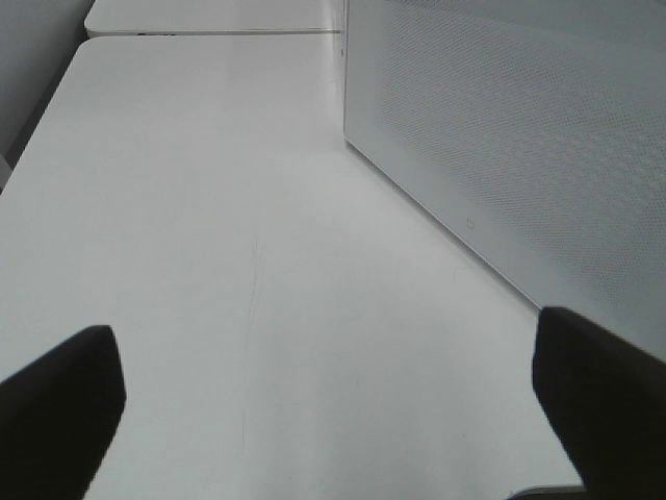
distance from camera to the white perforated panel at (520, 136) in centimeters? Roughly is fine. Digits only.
35
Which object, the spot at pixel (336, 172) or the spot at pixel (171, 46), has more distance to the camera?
spot at pixel (171, 46)
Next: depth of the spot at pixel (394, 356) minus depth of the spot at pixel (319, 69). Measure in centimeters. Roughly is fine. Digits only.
-25
